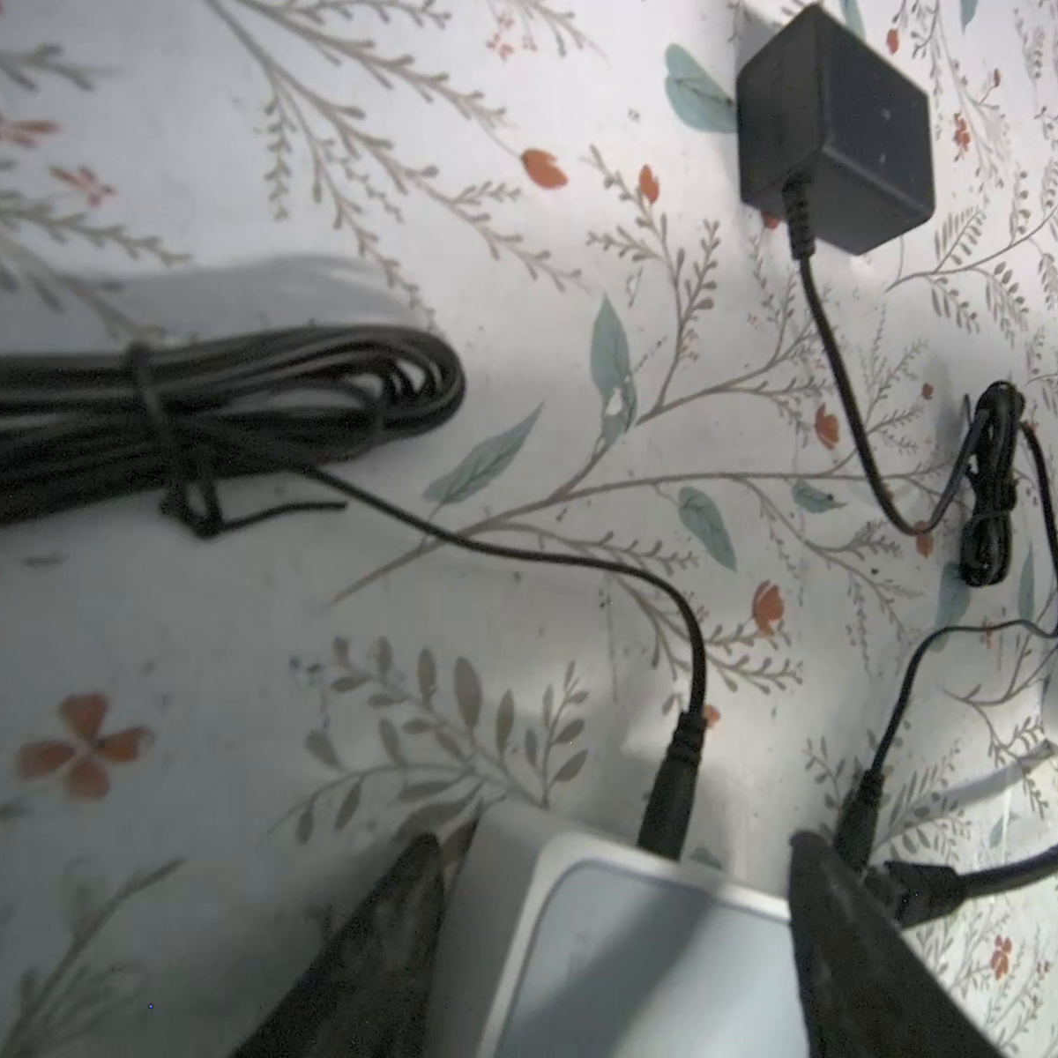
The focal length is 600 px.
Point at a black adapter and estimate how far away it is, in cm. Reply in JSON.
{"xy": [833, 119], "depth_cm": 13.6}
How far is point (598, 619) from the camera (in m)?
0.121
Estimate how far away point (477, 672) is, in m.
0.106
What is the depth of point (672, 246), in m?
0.139
